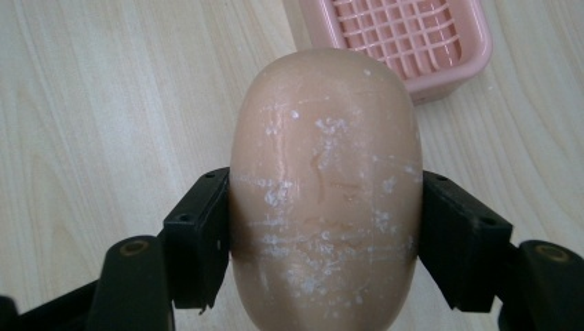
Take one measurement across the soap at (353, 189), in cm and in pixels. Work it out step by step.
Real size ≈ 5.1 cm
Endpoints: (230, 189), (420, 189)
Size in the image = 420 − 230 = 190 px
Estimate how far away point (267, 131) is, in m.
0.074
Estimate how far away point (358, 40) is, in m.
0.165
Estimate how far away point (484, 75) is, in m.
0.190
